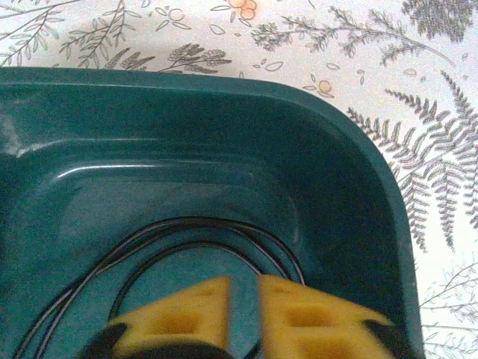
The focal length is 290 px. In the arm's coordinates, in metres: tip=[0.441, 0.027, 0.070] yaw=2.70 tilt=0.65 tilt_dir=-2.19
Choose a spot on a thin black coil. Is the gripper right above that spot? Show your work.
Thin black coil: pixel (217, 221)
Spot straight below the gripper: (230, 273)
Offset right in the picture ≈ -0.006 m
Offset up in the picture ≈ 0.025 m
Picture right, in the arm's axes = (cos(yaw), sin(yaw)) = (cos(2.70), sin(2.70)) = (-0.904, 0.427)
Picture up, in the arm's axes = (-sin(yaw), cos(yaw)) = (-0.427, -0.904)
Move = offset right × picture right + offset up × picture up = -0.006 × (-0.904, 0.427) + 0.025 × (-0.427, -0.904) = (-0.005, -0.025) m
Target = tip + move = (0.441, 0.027) + (-0.005, -0.025) = (0.436, 0.002) m
Length of the move = √((-0.005)² + (-0.025)²) = 0.025 m
Lined up (within 0.02 m)? 0.025 ≥ 0.02, so no
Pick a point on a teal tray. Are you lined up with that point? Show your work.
Teal tray: pixel (373, 188)
Spot straight below the gripper: (230, 273)
Offset right in the picture ≈ 0.042 m
Offset up in the picture ≈ 0.031 m
Picture right, in the arm's axes = (cos(yaw), sin(yaw)) = (cos(2.70), sin(2.70)) = (-0.904, 0.427)
Picture up, in the arm's axes = (-sin(yaw), cos(yaw)) = (-0.427, -0.904)
Move = offset right × picture right + offset up × picture up = 0.042 × (-0.904, 0.427) + 0.031 × (-0.427, -0.904) = (-0.051, -0.010) m
Target = tip + move = (0.441, 0.027) + (-0.051, -0.010) = (0.390, 0.017) m
Length of the move = √((-0.051)² + (-0.010)²) = 0.052 m
Lined up (within 0.02 m)? 0.052 ≥ 0.02, so no
